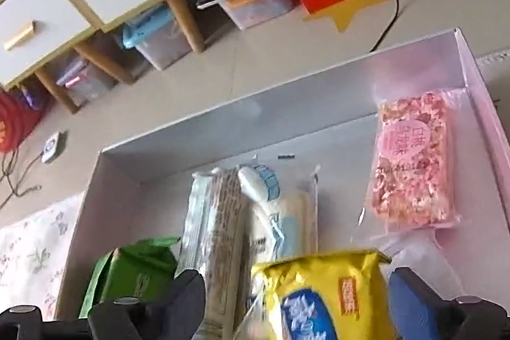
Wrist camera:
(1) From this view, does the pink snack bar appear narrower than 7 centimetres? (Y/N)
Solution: Y
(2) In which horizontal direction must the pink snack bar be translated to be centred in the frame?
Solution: left
